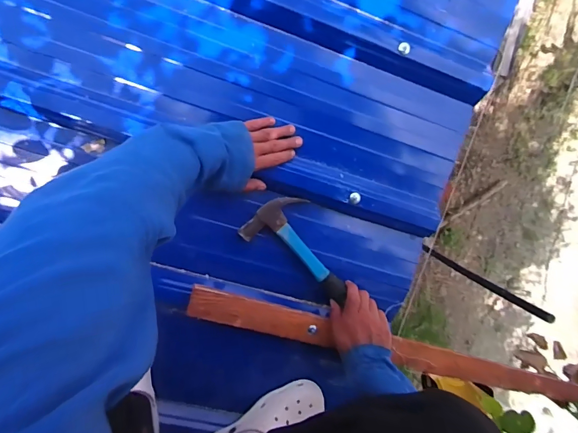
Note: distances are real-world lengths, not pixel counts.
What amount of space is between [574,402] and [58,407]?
1.045 meters

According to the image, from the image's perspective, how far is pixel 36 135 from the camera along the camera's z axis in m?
0.584

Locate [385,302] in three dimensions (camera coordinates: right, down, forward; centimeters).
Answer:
(18.4, 16.5, 76.4)

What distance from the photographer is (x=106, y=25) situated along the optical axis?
1.884ft

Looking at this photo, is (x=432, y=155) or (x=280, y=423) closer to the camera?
(x=280, y=423)

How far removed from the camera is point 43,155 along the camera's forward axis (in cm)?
59.3

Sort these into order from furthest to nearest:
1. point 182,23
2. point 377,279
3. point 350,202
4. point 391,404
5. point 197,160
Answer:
point 377,279
point 350,202
point 182,23
point 197,160
point 391,404

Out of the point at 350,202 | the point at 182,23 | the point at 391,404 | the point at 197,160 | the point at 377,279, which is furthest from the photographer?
the point at 377,279

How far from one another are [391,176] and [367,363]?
1.077 feet

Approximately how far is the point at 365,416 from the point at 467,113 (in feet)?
1.799

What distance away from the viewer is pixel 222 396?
76.0cm

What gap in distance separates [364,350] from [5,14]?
2.470ft

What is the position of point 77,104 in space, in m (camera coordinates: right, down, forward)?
(-0.318, -0.169, 0.567)

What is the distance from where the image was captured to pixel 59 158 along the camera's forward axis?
0.603 m

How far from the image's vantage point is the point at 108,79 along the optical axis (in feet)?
1.926

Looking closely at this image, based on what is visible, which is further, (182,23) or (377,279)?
(377,279)

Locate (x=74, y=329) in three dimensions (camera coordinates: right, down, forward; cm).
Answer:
(-12.3, 6.5, 21.6)

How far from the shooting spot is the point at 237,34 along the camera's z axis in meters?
0.611

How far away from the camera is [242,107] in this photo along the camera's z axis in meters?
0.647

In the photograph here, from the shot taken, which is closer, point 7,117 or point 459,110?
point 7,117

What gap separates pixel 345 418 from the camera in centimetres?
50.0

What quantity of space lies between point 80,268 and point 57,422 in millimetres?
96
